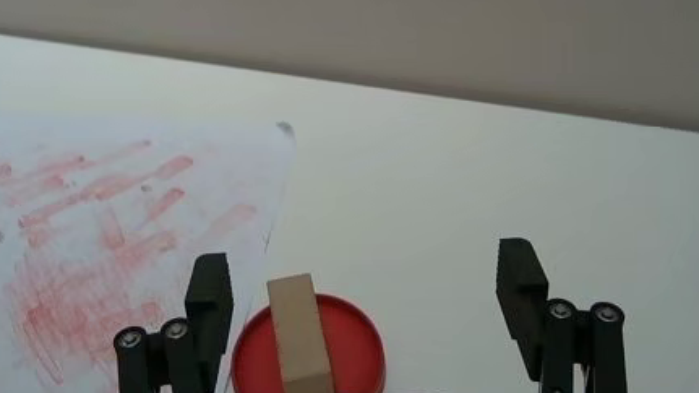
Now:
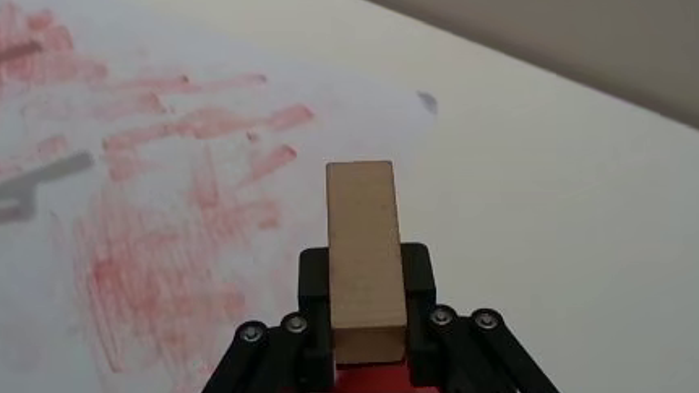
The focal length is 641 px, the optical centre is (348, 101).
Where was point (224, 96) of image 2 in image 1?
[116, 163]
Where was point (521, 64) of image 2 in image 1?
[352, 85]
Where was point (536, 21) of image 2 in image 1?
[356, 52]
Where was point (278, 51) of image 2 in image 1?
[155, 120]
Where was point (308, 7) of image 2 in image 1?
[175, 82]
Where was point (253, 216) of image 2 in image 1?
[155, 245]
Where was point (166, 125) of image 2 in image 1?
[70, 196]
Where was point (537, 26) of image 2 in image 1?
[359, 55]
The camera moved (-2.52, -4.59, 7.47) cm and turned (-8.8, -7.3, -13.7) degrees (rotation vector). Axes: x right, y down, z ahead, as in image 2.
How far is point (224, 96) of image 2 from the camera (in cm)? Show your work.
Match in image 1: (116, 163)
Lens distortion: small
Corrected for the turn = (116, 163) rotated by (8.8, 7.3, 13.7) degrees = (207, 19)
Disparity in y = 19 − 96 = -77 px
Pixels from centre = 19 − 101 = -82 px
Depth = (focal length × move down − pixels from centre × move ahead) / disparity = (641 × (-4.59) − (-82) × 7.47) / (-77) = (-2942.19 − (-612.54)) / (-77) = -2329.65 / (-77) = 30.3 cm
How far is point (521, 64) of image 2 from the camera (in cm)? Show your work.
Match in image 1: (352, 85)
Lens distortion: small
Corrected for the turn = (352, 85) rotated by (8.8, 7.3, 13.7) degrees = (450, -3)
Disparity in x = 450 − 521 = -71 px
Pixels from centre = 450 − 348 = 102 px
Depth = (focal length × move right − pixels from centre × move ahead) / disparity = (641 × (-2.52) − 102 × 7.47) / (-71) = (-1615.32 − 761.94) / (-71) = -2377.26 / (-71) = 33.5 cm
